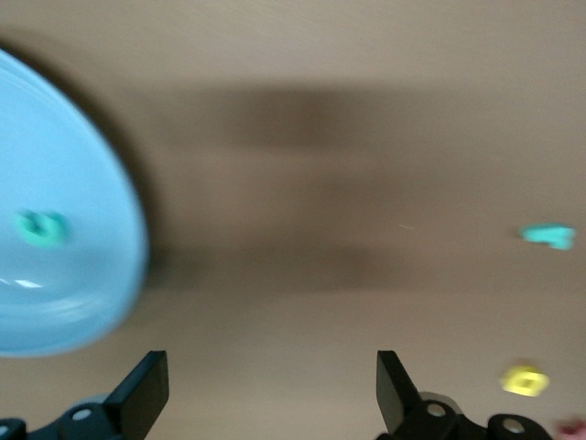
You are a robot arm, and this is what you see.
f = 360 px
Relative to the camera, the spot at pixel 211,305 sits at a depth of 0.249 meters.
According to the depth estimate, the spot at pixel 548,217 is 0.225 meters from the camera.
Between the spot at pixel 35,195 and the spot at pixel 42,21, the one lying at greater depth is the spot at pixel 35,195.
